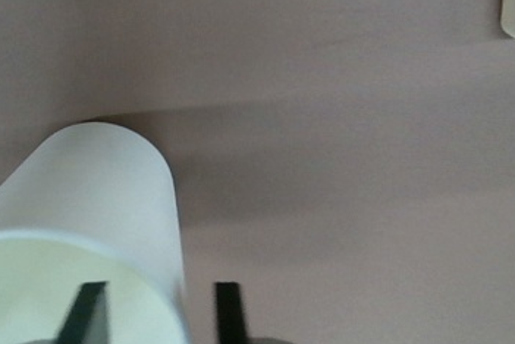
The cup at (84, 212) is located 40 mm from the end effector's fingertips.
